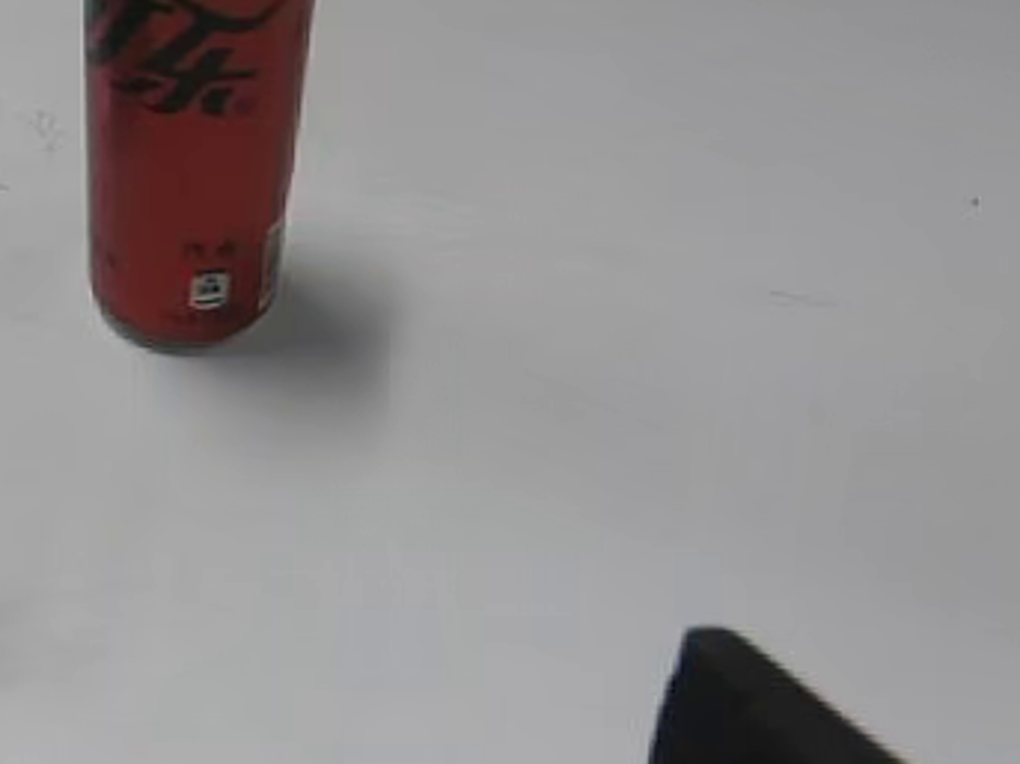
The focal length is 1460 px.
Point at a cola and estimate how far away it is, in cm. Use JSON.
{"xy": [200, 75], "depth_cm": 34.1}
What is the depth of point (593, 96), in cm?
50.4
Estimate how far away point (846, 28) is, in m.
0.543
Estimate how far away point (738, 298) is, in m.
0.451
